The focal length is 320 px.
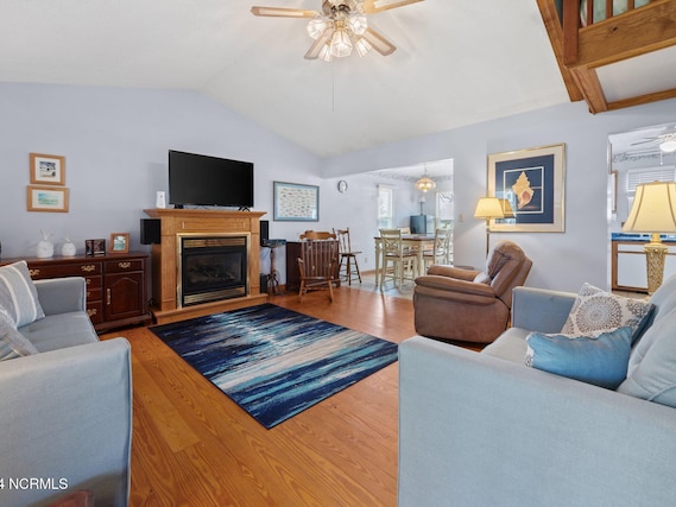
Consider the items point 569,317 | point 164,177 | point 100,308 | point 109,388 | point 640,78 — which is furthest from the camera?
point 164,177

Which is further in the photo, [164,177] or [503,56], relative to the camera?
[164,177]

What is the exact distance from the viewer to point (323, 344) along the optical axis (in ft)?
9.43

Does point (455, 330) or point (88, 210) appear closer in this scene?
point (455, 330)

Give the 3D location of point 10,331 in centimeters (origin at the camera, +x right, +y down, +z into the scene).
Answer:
(-115, 28, 115)

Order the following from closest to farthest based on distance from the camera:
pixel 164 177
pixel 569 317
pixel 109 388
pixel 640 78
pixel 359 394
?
pixel 109 388 < pixel 569 317 < pixel 359 394 < pixel 640 78 < pixel 164 177

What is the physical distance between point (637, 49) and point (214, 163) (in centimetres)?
406

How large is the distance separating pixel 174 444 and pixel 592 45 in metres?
3.54

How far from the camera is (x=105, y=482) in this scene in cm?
106

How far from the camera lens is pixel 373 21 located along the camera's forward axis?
2.87 meters

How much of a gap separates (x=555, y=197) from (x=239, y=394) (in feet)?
12.0

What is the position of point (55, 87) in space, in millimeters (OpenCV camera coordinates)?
(-2901, -1707, 3357)

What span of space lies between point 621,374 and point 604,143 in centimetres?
326

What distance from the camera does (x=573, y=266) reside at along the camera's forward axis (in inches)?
135

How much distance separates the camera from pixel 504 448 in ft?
2.78

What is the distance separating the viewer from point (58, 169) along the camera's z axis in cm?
341

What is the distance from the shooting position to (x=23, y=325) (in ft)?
6.26

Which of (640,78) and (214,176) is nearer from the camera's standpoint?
(640,78)

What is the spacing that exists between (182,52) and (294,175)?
2507 millimetres

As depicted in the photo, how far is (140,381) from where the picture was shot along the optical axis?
2.24 meters

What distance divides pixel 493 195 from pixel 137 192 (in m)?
4.29

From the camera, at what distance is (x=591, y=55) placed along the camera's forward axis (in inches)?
87.6

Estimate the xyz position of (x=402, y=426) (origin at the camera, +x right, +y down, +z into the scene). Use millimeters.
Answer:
(210, 567, 1057)
